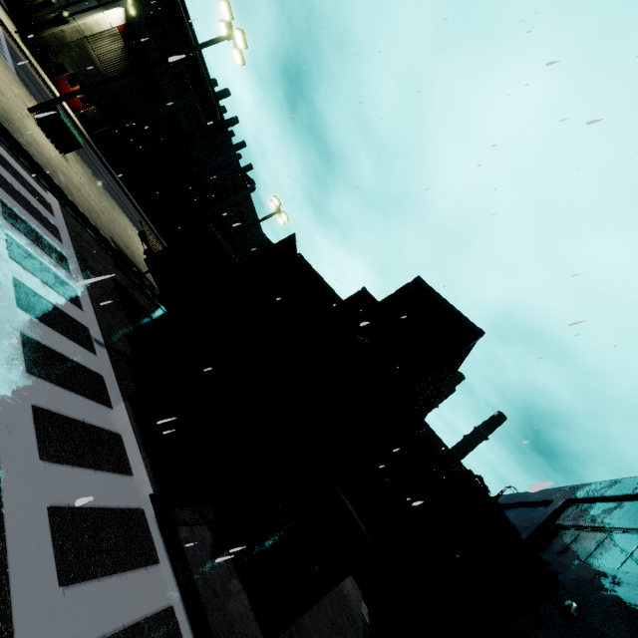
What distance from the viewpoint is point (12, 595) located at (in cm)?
274

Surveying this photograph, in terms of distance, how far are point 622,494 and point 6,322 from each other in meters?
16.6

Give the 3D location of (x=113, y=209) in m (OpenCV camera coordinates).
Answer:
(-12.33, -6.54, 19.11)

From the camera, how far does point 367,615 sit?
18438mm

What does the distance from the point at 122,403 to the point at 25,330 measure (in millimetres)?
2257

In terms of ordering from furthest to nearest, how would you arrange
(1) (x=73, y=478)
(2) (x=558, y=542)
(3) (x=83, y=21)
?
(3) (x=83, y=21), (2) (x=558, y=542), (1) (x=73, y=478)

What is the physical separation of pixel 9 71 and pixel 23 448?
20238 mm

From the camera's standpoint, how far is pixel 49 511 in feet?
11.6

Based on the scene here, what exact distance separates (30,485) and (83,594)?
128 centimetres

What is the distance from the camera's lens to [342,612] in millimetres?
12508

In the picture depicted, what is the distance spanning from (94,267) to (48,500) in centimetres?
863

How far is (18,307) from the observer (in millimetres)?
5234

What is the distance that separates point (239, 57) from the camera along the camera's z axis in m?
16.1

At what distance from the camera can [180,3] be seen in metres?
31.4

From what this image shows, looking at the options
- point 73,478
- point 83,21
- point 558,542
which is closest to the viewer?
point 73,478

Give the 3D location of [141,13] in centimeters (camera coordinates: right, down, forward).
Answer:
(-1692, -2905, 3033)

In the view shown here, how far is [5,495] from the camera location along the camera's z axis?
10.5ft

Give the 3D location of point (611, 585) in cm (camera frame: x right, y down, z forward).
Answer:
(707, 644, 770)

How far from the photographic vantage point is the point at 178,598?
4.66m

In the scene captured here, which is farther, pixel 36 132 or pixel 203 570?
pixel 36 132

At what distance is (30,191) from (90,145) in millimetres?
29925

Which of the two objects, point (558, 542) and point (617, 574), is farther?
point (558, 542)

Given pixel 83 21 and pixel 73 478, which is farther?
pixel 83 21
